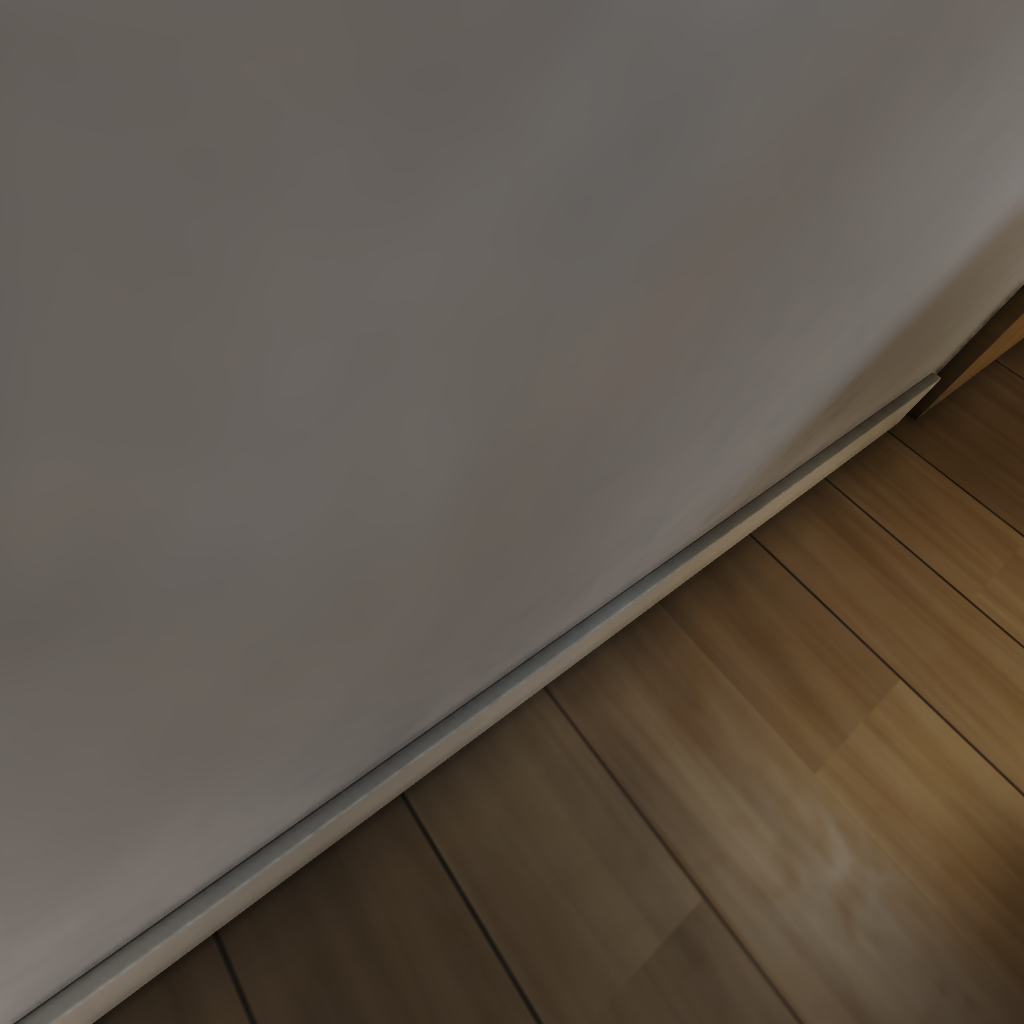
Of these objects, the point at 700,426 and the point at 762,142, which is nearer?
the point at 762,142

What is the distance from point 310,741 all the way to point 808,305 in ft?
0.939

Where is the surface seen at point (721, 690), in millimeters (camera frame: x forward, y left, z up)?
(521, -184, -157)

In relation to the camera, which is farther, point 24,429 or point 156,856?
point 156,856

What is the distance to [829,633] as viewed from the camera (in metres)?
0.567

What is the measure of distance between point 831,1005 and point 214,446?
1.750 feet

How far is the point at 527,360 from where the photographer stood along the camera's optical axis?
14.9cm

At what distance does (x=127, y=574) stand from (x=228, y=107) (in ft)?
0.285

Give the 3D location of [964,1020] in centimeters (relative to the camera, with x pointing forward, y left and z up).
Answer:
(41.0, -31.3, -35.2)

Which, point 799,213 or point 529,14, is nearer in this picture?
point 529,14

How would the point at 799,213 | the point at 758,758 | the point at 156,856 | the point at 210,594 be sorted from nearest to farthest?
the point at 210,594, the point at 799,213, the point at 156,856, the point at 758,758

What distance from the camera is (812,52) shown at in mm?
131

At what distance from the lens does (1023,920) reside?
45.0 cm

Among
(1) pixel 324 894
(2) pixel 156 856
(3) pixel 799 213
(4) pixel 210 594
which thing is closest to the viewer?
(4) pixel 210 594

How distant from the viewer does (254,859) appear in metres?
0.342

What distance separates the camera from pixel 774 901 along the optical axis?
0.435 metres

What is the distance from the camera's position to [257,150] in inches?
2.99

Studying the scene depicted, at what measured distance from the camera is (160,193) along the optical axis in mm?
73

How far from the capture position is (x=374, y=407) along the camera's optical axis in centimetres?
12.6

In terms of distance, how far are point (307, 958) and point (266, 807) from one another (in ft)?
0.552

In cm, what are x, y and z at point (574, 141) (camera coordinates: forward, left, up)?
(10.7, -1.1, 6.7)

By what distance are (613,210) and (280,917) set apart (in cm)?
46.1
